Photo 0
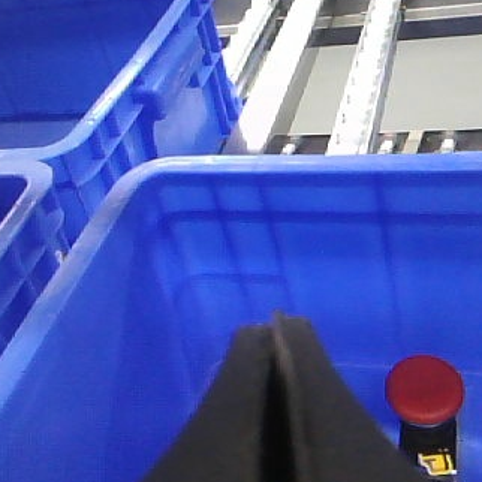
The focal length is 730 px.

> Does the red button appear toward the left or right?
right
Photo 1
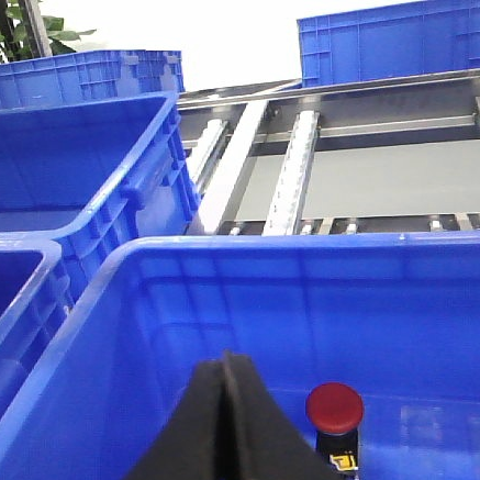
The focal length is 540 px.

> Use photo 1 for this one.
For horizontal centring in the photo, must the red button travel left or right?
left
